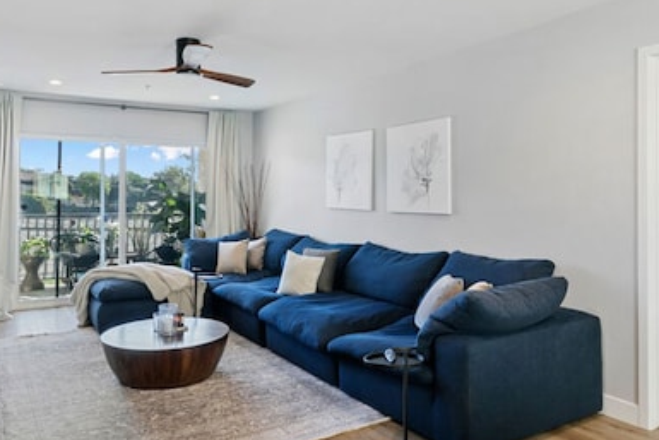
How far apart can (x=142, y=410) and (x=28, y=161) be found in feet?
13.6

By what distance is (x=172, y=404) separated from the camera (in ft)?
11.0

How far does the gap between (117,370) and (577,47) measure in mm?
3587

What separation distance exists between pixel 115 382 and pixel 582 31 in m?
3.78

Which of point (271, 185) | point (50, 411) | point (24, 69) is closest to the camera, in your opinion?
point (50, 411)

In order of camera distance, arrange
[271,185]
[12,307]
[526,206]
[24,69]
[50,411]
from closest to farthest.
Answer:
[50,411], [526,206], [24,69], [12,307], [271,185]

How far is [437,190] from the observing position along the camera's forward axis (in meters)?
4.53

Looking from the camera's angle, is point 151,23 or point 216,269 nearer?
point 151,23

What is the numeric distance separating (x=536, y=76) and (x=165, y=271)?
3.63 metres

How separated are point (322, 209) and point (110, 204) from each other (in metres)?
2.69

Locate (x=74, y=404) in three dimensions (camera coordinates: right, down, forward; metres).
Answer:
(-1.56, 1.12, 3.33)

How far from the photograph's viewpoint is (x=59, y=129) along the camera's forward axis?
6.23m

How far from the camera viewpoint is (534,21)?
359cm

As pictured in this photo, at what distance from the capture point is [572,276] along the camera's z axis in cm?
352

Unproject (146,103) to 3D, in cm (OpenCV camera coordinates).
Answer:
(-228, -145, 665)

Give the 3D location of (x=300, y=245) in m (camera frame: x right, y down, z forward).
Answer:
(-0.32, 0.26, 5.84)

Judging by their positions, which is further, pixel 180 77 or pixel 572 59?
pixel 180 77

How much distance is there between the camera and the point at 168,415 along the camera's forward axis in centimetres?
320

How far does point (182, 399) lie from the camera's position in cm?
344

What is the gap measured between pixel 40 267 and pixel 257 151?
3.05 m

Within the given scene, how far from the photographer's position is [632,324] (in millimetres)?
3237

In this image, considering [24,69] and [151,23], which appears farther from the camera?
[24,69]

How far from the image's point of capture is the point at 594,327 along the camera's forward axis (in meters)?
3.33
